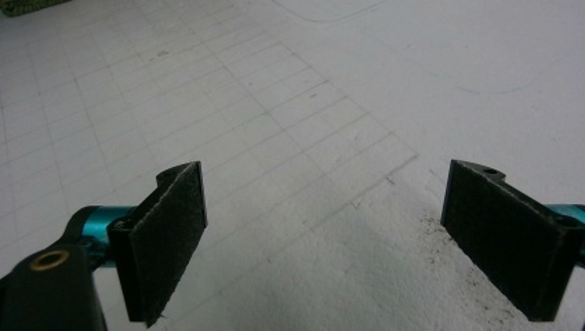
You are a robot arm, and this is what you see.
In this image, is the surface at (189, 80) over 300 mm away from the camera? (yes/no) No.
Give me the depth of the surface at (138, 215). 6.7 cm.
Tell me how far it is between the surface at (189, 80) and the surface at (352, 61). 11.6 cm.
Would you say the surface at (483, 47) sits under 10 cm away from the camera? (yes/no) No.
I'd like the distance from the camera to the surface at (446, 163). 15.7 cm.
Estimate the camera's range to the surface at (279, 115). 18.5 cm.
